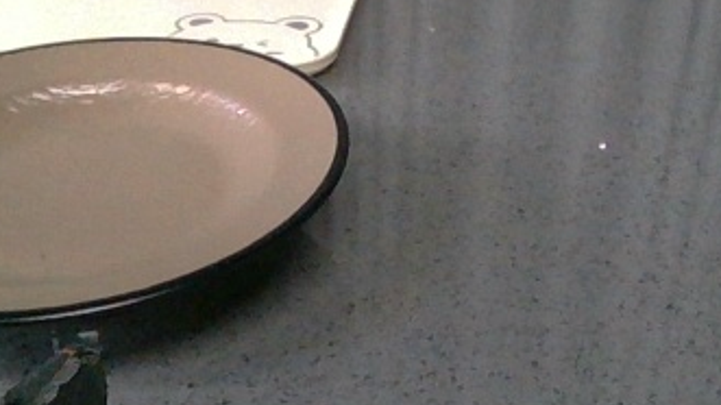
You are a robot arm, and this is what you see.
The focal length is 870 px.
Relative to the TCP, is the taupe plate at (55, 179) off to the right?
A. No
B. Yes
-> A. No
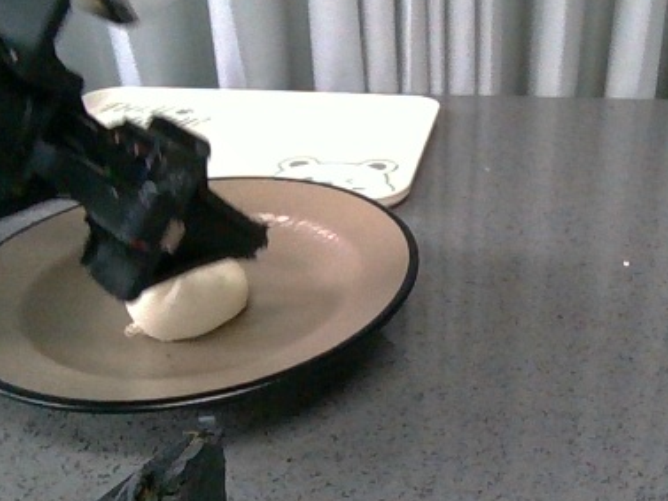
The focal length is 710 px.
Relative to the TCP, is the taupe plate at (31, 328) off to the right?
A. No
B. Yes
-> A. No
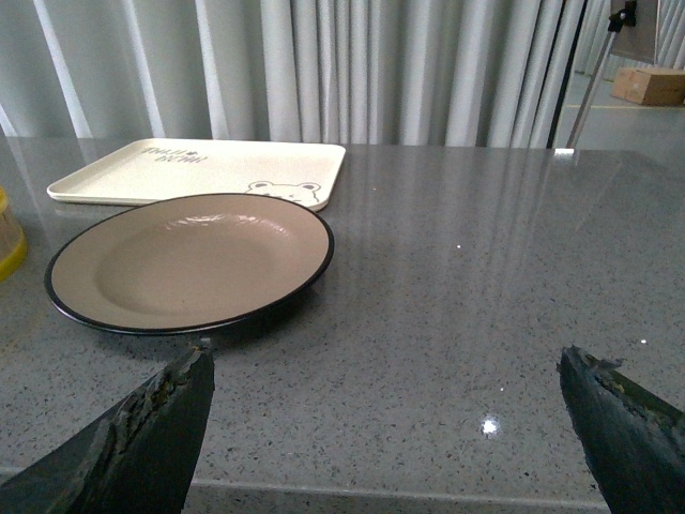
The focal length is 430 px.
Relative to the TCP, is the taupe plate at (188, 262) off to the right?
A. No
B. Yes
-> A. No
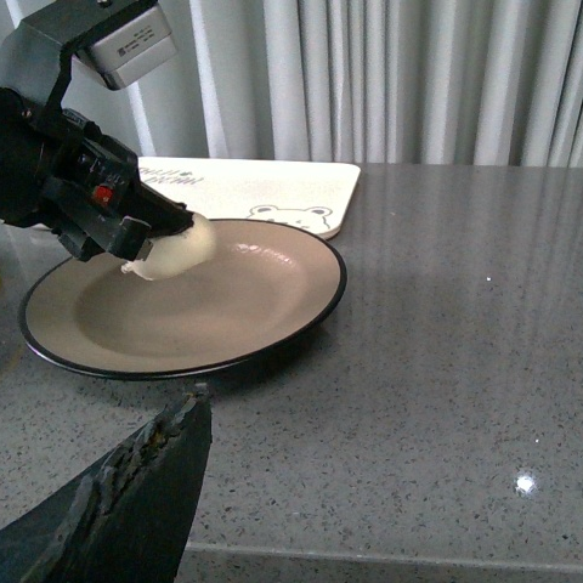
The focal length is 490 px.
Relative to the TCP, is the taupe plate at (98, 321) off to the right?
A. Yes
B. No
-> B. No
